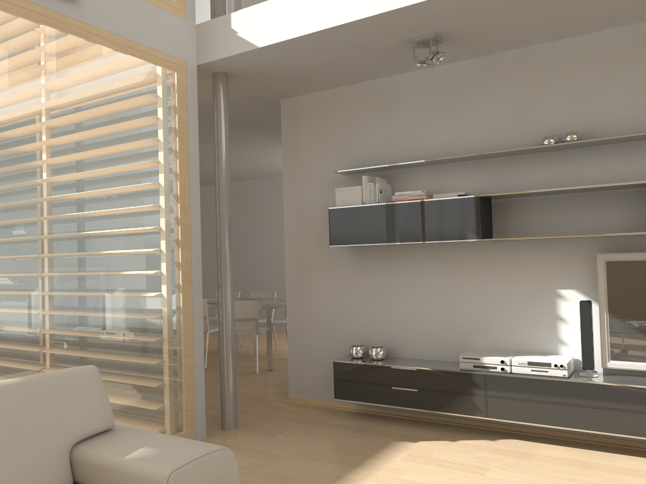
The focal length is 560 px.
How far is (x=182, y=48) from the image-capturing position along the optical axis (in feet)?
13.0

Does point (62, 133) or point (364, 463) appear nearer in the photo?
point (62, 133)

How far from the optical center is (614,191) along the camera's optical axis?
3.62 m

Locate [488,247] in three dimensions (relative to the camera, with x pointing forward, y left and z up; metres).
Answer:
(4.05, -1.20, -0.04)

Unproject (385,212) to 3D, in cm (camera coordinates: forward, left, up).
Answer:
(416, -47, 22)

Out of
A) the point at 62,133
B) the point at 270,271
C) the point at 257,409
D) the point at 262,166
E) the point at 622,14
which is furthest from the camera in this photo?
the point at 270,271

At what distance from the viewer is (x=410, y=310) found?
4.37 m

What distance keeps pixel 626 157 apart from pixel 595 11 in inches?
36.7

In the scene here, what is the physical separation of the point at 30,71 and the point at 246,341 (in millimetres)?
6147

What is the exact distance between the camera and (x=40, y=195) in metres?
3.03

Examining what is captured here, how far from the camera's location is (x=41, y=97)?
306cm

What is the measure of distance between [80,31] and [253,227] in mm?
6850

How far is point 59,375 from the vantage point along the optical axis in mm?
2233

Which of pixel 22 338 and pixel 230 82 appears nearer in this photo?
pixel 22 338

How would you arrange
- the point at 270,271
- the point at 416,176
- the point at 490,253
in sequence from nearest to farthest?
the point at 490,253
the point at 416,176
the point at 270,271

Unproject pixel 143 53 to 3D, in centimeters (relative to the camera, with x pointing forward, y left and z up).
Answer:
(367, 118, 124)

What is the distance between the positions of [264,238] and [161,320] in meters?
6.24

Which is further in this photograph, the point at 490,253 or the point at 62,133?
the point at 490,253

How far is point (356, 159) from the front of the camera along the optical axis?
4629mm

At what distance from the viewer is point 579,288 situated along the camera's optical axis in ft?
12.2

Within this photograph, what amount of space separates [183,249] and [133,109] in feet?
3.24

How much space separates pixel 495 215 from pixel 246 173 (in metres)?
5.93

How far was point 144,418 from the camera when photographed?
3.56 m
